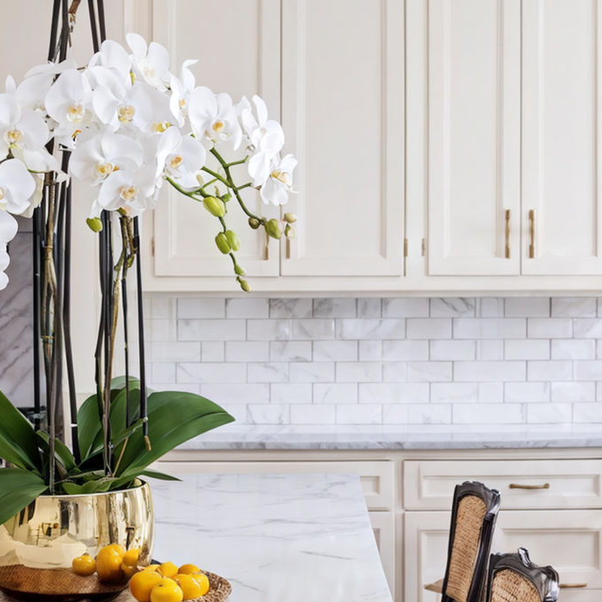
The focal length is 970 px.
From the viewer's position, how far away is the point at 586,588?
10.3ft

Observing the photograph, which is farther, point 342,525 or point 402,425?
point 402,425

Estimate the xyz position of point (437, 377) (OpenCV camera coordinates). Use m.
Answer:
(0.52, 0.29, 3.72)

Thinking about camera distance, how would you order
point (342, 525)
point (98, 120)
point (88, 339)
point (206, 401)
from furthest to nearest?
point (88, 339)
point (342, 525)
point (206, 401)
point (98, 120)

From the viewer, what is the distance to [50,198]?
4.23 feet

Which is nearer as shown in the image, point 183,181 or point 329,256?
point 183,181

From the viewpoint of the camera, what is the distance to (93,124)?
1.18m

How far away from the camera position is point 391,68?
3.38 meters

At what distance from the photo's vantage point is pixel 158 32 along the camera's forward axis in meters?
3.37

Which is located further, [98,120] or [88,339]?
[88,339]

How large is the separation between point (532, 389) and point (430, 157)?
1.01 metres

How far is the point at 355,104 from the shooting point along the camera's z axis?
338cm

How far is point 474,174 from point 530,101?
12.4 inches

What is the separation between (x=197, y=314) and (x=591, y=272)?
1.46m

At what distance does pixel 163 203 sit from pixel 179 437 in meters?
2.05

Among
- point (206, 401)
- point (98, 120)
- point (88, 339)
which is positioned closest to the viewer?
point (98, 120)

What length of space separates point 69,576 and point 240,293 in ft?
7.53

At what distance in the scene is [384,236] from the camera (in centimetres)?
337

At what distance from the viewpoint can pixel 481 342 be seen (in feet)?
12.2

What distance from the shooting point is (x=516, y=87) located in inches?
133

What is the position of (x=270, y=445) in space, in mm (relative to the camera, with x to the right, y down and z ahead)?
(-100, 468, 3130)

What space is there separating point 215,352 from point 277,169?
2427mm

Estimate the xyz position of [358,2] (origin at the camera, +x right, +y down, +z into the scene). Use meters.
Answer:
(0.20, -1.04, 3.38)
